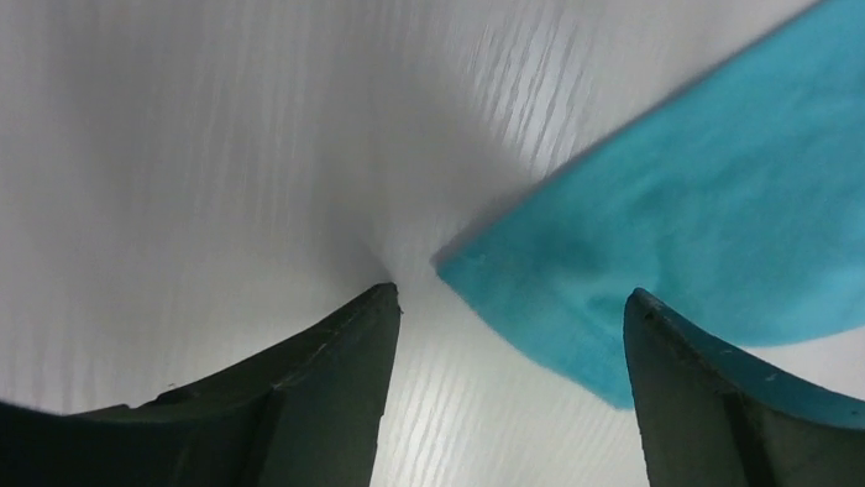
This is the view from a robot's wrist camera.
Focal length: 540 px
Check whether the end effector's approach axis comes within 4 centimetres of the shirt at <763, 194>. no
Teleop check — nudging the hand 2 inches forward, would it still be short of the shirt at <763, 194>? no
